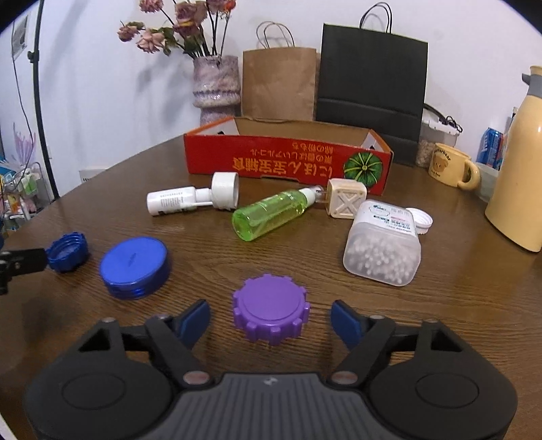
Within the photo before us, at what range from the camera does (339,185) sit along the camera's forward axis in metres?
0.278

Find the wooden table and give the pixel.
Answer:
(463, 299)

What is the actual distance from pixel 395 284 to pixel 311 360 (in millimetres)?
105

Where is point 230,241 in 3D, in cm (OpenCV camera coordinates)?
(-4.2, -0.3, 25.2)

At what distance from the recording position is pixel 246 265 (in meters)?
0.224

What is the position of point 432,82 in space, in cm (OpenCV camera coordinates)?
(44.2, -44.7, 47.9)

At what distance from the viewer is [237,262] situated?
0.745 feet

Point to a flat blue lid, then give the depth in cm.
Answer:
[136,267], 18.8 cm

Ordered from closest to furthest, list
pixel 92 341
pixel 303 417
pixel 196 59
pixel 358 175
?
pixel 303 417
pixel 92 341
pixel 358 175
pixel 196 59

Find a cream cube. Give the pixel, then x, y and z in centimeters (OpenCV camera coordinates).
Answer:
[346,198], at (8.6, -5.4, 28.2)

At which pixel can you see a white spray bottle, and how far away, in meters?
(173, 201), 0.281 meters

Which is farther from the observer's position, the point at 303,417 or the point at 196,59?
the point at 196,59

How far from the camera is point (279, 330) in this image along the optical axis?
15.1 centimetres

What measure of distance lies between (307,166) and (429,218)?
19.1cm

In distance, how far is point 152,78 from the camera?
0.678 meters

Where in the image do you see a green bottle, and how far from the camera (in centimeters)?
(271, 215), 24.9 centimeters

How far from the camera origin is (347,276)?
0.707 ft

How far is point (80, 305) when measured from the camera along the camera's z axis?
0.170 m

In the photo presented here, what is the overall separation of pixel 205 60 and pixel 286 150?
0.415 metres

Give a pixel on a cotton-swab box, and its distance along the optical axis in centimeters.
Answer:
(383, 247), 19.3 centimeters

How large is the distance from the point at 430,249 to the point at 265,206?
0.195m

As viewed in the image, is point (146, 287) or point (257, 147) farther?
point (257, 147)

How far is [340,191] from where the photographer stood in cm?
27.7
